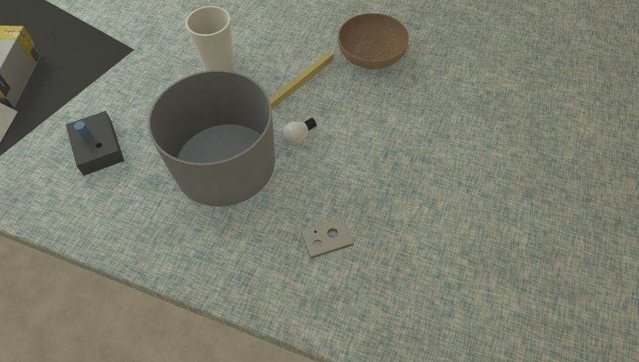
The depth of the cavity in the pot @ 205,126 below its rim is 5 inches.
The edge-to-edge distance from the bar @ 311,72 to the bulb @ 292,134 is 2 inches.
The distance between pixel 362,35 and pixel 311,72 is 5 inches.
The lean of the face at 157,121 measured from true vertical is 2°.
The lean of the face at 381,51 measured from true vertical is 90°.
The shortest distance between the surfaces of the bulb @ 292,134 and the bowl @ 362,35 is 5 inches.
